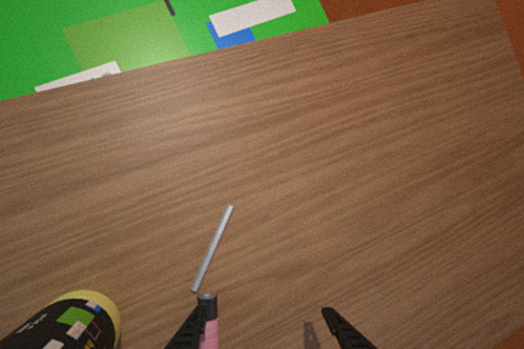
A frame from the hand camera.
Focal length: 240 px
Robot hand: nearer to the battery or to the spot at (159, 175)? Answer: the battery
Robot hand: nearer to the driver bit or to the spot at (479, 47)? Answer: the driver bit
Would the hand remain short of the spot at (205, 143) following a 3 centimeters forward move along its axis? Yes or no? Answer: yes
What left-right and up-down translation of the end effector aligns it with the spot at (205, 143), leaving depth alone? (in cm) Answer: left by 4.1 centimeters; up by 9.9 centimeters
